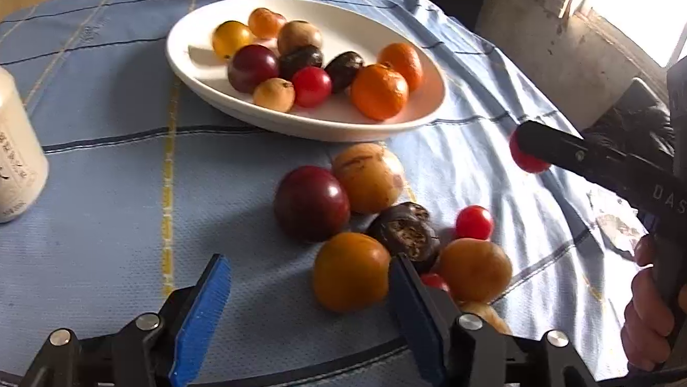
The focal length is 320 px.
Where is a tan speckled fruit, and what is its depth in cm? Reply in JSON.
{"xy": [369, 171], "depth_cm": 17.3}
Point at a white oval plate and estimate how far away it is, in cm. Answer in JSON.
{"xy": [195, 62], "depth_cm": 24.8}
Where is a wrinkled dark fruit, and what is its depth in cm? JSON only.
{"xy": [344, 66], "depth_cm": 23.2}
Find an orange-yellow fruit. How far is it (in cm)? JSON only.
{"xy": [352, 264], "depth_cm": 13.3}
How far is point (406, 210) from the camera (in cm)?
17.5
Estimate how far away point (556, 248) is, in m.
0.203
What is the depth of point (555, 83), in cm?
110.0
